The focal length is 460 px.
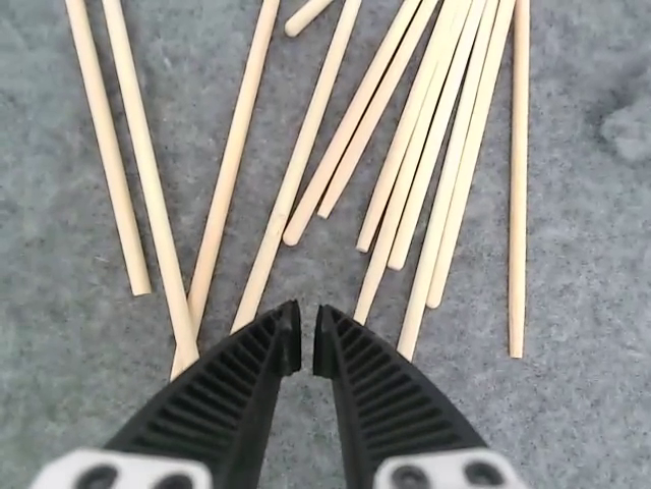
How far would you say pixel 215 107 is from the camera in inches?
6.41

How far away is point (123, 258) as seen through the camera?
0.493ft

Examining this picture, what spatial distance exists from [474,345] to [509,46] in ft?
0.40

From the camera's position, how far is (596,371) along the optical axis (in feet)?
0.57

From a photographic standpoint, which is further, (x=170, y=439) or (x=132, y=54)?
(x=132, y=54)

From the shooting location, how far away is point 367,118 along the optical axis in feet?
0.56

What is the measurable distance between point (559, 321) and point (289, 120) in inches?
5.00

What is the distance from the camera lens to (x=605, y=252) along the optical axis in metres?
0.18

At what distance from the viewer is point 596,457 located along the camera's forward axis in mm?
170

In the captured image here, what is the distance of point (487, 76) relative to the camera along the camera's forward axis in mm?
182

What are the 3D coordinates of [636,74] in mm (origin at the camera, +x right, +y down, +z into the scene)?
(131, -74, 199)

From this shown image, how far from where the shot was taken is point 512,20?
19.2cm

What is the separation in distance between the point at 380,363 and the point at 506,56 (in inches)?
5.75

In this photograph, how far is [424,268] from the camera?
0.537ft

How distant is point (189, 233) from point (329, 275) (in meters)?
0.05

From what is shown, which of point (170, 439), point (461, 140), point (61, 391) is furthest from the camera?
point (461, 140)

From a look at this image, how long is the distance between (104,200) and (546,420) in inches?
6.84

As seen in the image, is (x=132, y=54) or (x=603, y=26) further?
(x=603, y=26)

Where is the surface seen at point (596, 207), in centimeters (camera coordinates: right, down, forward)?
(10.5, -1.5, 18.6)

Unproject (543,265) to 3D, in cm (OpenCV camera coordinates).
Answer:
(8.0, 0.8, 17.8)

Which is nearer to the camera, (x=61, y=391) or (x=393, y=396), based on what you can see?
(x=393, y=396)

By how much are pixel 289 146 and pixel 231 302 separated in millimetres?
59

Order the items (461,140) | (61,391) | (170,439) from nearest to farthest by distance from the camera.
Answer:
(170,439)
(61,391)
(461,140)
